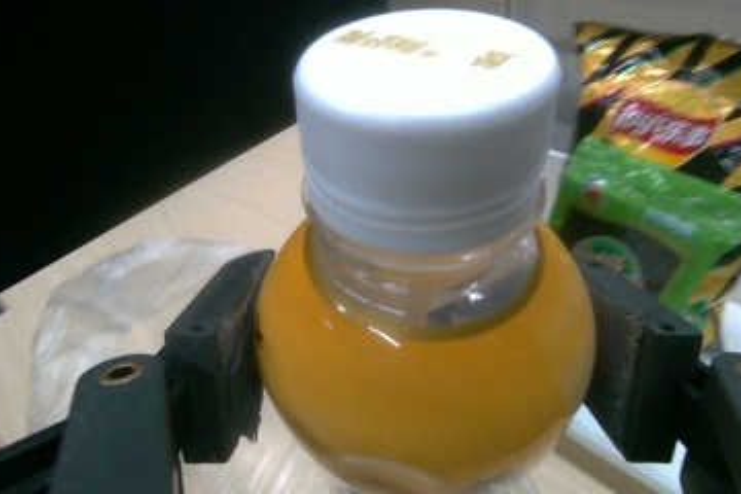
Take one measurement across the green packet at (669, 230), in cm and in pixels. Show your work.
Real size ≈ 12.3 cm
Edges: (564, 174), (738, 267)
Size in the image = √((738 − 564)² + (267 − 174)²) = 197 px
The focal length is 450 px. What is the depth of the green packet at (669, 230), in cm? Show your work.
Depth = focal length × real size ÷ size in the image = 450 × 12.3 ÷ 197 = 28.1 cm
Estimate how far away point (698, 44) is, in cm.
26.7
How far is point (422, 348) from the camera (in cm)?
6.4
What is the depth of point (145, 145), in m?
1.173
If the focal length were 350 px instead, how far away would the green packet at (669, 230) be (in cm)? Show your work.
Depth = focal length × real size ÷ size in the image = 350 × 12.3 ÷ 197 = 21.9 cm
